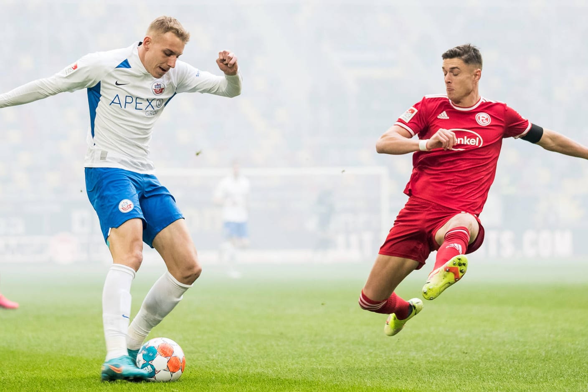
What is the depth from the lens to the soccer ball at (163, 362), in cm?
881.2
